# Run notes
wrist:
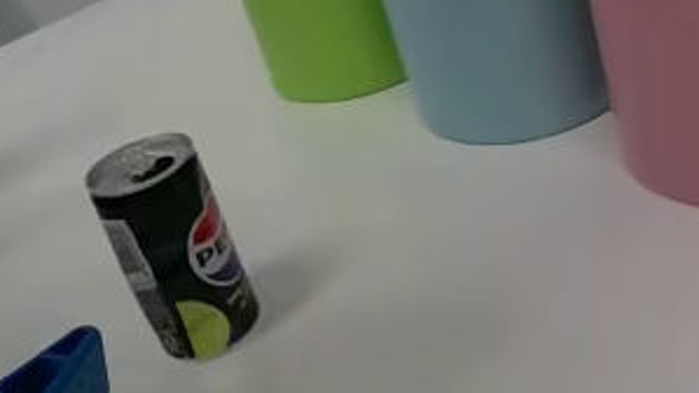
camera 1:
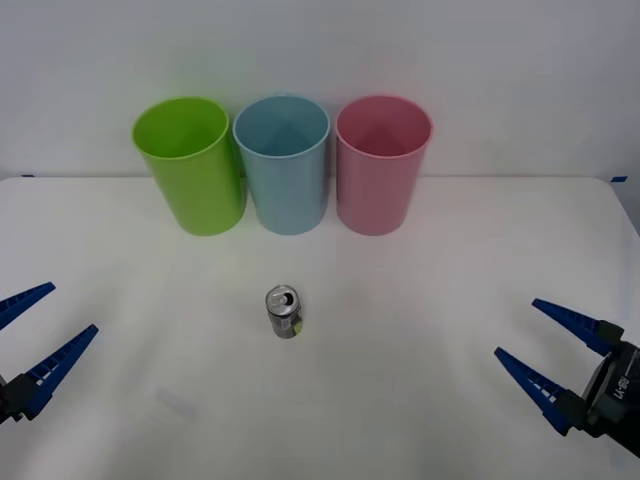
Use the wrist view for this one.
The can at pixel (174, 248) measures 5.2 cm across.
